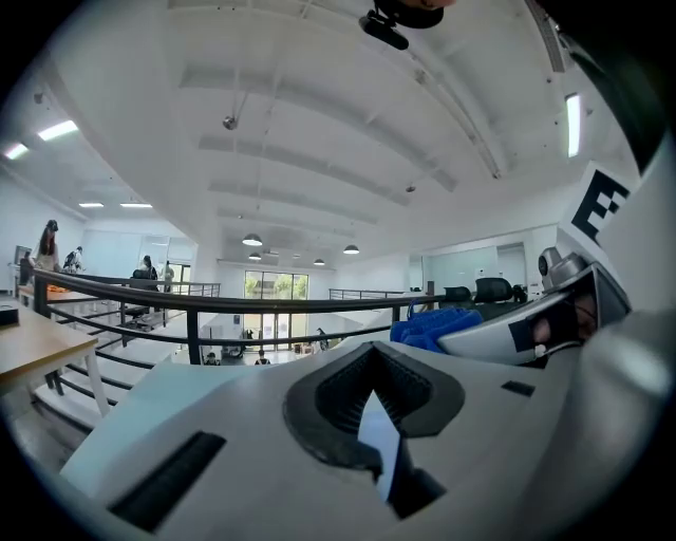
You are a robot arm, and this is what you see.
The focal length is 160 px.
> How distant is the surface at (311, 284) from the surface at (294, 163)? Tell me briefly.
Around 16.9 feet, point to point.
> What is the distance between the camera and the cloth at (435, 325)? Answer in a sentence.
The cloth at (435, 325) sits about 0.4 feet away.
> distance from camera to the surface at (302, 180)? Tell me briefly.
12.4 feet from the camera.
